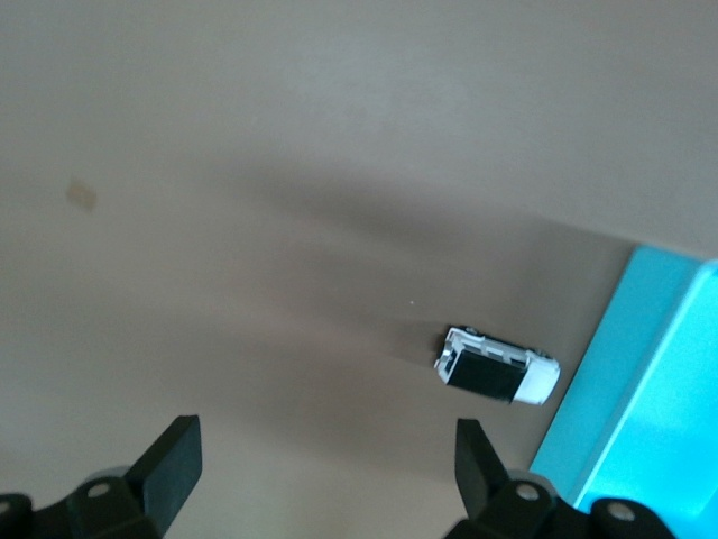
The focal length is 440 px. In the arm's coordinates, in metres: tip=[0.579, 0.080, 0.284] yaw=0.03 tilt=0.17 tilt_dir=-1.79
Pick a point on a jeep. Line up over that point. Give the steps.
Jeep: pixel (496, 366)
Spot straight below the gripper: (359, 251)
Error right in the image ≈ 0.134 m
Error up in the image ≈ -0.106 m
Image right, in the arm's axes = (cos(yaw), sin(yaw)) = (cos(0.03), sin(0.03)) = (1.000, 0.030)
Image up, in the arm's axes = (-sin(yaw), cos(yaw)) = (-0.030, 1.000)
Move = error right * image right + error up * image up = 0.134 * (1.000, 0.030) + (-0.106) * (-0.030, 1.000) = (0.137, -0.102) m
Target = tip + move = (0.579, 0.080) + (0.137, -0.102) = (0.716, -0.022) m
Length of the move = sqrt(0.137^2 + (-0.102)^2) = 0.171 m
Lined up already (within 0.02 m)? 0.171 >= 0.02, so no
